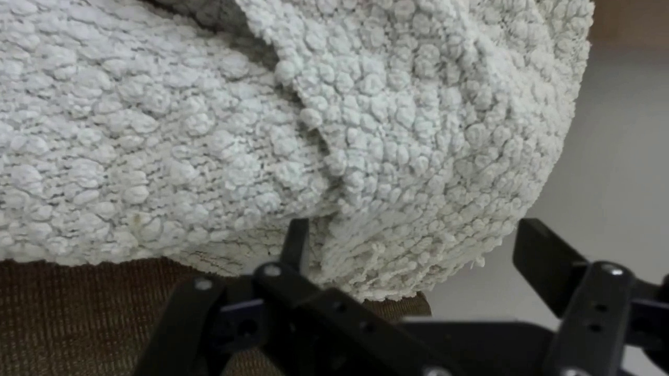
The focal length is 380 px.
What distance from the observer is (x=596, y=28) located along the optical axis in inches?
19.53

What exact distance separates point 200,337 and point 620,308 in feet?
0.322

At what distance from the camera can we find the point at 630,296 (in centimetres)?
10.1

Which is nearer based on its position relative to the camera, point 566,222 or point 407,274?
point 407,274

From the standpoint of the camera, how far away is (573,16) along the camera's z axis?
0.798 feet

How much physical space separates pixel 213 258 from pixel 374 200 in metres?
0.093

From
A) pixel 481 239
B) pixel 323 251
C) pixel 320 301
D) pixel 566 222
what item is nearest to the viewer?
pixel 320 301

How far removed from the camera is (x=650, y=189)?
561 millimetres

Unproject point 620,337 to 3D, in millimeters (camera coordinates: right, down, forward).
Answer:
(60, 31, 82)

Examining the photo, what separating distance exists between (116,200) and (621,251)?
667 mm

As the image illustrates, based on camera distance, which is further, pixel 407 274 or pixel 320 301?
pixel 407 274

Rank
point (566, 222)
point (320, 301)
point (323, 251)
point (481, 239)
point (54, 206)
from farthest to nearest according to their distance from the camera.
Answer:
point (566, 222) > point (481, 239) > point (323, 251) > point (54, 206) > point (320, 301)

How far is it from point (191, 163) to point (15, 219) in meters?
0.073

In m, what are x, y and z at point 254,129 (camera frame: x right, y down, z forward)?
(-0.034, -0.025, 0.158)

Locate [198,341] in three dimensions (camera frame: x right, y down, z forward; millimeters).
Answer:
(-31, 34, 86)

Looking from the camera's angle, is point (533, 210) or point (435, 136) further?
point (533, 210)

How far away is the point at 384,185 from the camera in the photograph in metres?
0.171

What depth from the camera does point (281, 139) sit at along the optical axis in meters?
0.157

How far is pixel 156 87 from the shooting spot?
0.506 feet

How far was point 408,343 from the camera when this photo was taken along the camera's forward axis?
77 millimetres

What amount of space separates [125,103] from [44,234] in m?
0.061

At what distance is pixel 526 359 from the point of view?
83 mm

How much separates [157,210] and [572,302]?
0.145m
